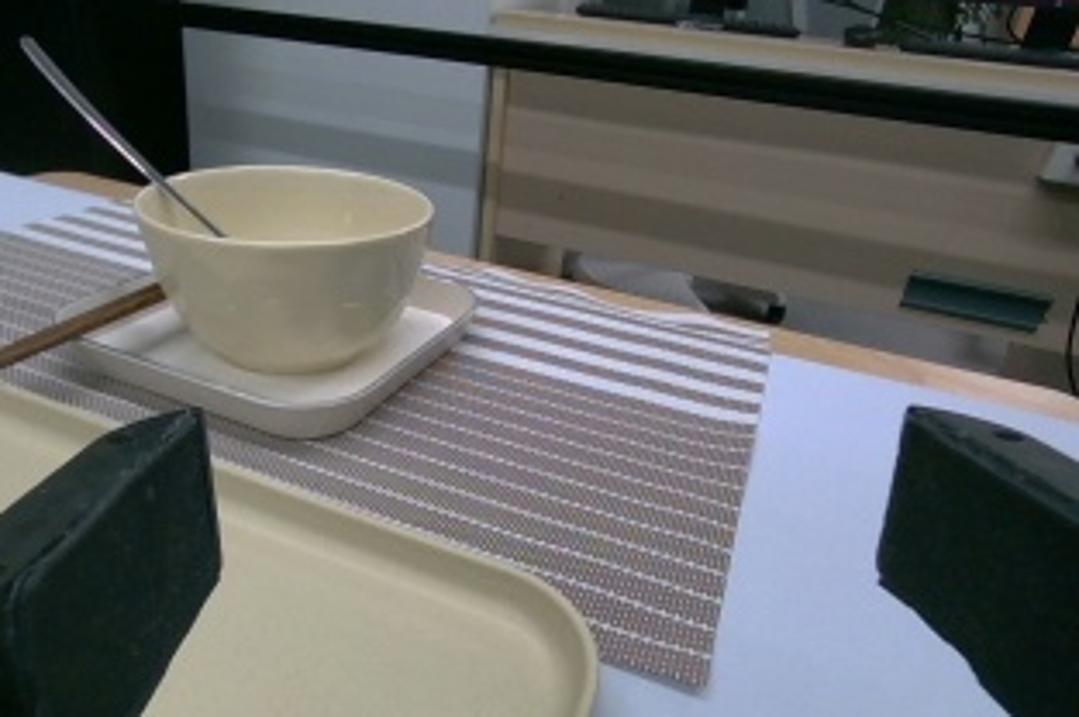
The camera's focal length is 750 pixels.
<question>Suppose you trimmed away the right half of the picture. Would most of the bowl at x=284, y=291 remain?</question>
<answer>yes</answer>
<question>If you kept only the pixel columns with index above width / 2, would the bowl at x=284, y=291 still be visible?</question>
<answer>no</answer>
